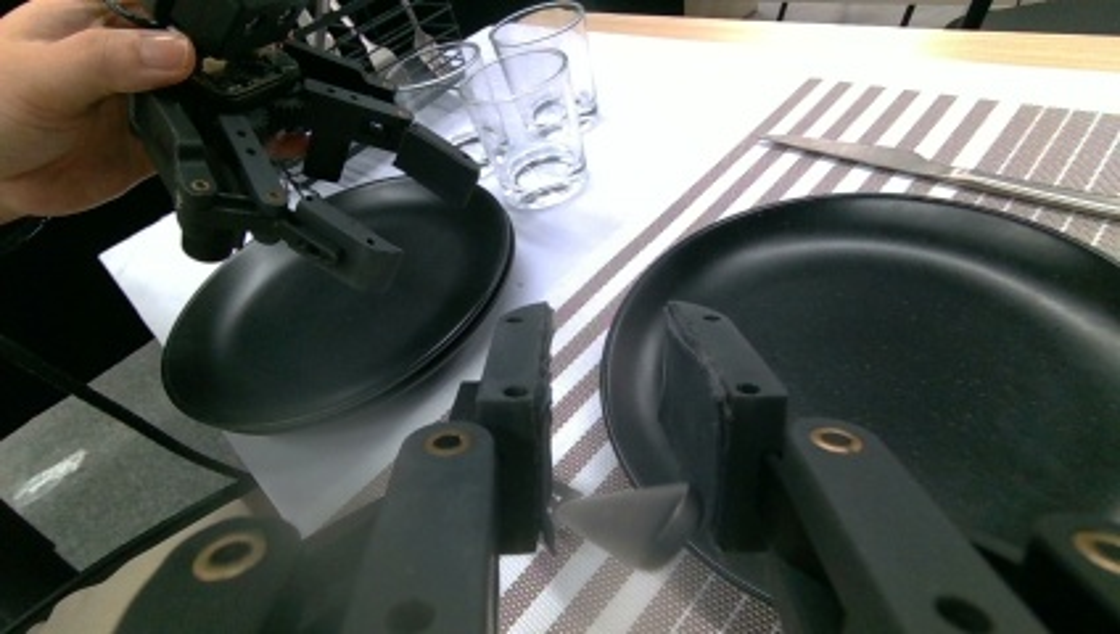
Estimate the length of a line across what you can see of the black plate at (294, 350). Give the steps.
Real span ≈ 20.1 cm
Opposite edges: (178, 405), (502, 212)
Apparent span = sqrt((502 - 178)^2 + (405 - 212)^2) = 377 px
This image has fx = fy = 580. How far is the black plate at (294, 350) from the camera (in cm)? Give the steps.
Depth = focal length * real span / apparent span = 580 * 20.1 / 377 = 30.9 cm
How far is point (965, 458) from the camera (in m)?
0.204
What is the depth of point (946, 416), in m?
0.217
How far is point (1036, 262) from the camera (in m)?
0.242
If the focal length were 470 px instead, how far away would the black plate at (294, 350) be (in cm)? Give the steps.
Depth = focal length * real span / apparent span = 470 * 20.1 / 377 = 25.1 cm
